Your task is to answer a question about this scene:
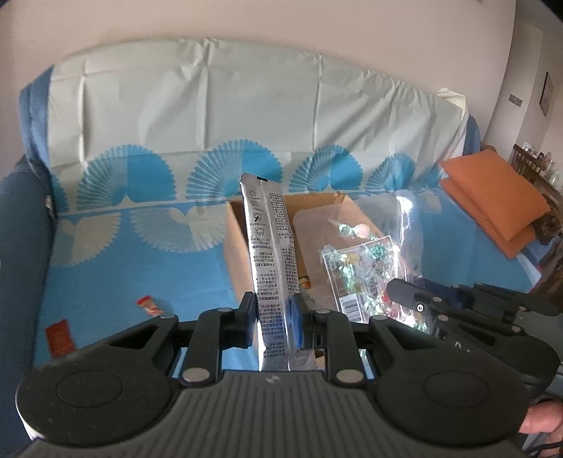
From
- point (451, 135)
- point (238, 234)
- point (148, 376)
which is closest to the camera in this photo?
point (148, 376)

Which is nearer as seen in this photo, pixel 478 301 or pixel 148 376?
pixel 148 376

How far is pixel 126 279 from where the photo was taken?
1.534 ft

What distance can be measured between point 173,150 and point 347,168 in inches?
21.68

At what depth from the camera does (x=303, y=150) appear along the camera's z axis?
747 millimetres

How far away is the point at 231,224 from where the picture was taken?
1.597 feet

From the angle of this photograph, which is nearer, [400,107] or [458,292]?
[458,292]

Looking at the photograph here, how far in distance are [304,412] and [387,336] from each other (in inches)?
1.80

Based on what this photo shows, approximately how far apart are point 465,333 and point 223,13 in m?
0.842

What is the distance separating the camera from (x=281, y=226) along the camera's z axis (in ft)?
0.633

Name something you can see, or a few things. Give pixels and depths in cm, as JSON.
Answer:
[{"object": "small red candy", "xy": [150, 305], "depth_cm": 43.7}, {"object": "candy bag", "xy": [366, 271], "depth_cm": 20.6}, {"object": "open cardboard box", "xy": [235, 247], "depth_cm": 47.8}, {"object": "long silver snack pouch", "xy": [269, 254], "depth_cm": 17.4}, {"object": "red packet", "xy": [60, 336], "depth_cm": 33.0}]

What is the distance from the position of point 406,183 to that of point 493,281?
51.9cm

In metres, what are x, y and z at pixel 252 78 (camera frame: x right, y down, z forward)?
(-0.058, -0.405, 0.589)

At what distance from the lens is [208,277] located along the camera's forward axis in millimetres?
520

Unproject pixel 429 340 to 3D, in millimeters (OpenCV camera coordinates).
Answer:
(53, 36, 74)

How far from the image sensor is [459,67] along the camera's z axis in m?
0.906

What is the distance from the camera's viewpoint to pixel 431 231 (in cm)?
80.1

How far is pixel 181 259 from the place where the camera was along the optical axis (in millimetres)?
541
